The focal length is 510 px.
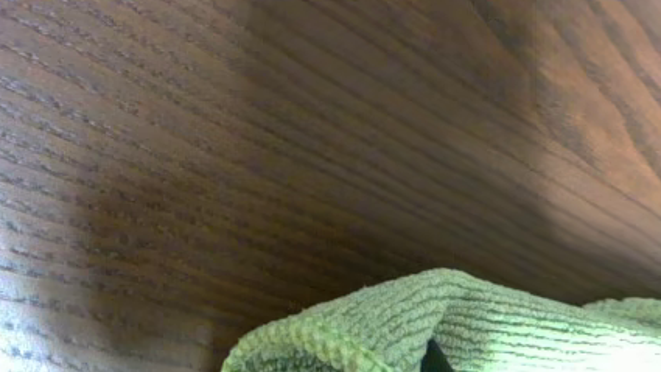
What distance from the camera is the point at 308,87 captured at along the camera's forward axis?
0.359 feet

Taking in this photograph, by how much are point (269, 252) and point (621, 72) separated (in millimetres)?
119

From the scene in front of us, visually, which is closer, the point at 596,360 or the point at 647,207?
the point at 596,360

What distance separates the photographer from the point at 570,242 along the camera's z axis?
15.2cm

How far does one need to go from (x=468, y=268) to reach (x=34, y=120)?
106 mm

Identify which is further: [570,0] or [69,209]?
[570,0]

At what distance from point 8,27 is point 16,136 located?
1.8 centimetres

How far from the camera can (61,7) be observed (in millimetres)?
90

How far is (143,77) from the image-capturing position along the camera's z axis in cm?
9.7

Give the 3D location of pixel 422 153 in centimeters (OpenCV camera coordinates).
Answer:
(2.3, -0.8, 12.4)

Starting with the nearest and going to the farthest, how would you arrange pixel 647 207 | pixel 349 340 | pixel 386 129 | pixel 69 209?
pixel 349 340
pixel 69 209
pixel 386 129
pixel 647 207

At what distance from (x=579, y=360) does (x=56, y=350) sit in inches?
4.84

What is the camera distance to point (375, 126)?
0.117 meters

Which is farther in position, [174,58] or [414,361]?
[174,58]

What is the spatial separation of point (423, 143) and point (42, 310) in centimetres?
8.6

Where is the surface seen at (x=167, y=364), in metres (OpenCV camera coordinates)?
(-0.034, 0.037, 0.110)

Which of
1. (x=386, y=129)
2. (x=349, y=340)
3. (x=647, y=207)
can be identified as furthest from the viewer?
(x=647, y=207)

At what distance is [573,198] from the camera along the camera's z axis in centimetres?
14.9

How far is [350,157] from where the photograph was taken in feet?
0.383

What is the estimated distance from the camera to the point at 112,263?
0.334 feet

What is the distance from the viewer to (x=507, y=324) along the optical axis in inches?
4.65

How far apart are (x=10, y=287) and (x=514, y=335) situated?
10.6 centimetres

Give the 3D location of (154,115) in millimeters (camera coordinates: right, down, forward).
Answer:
(-33, -13, 99)
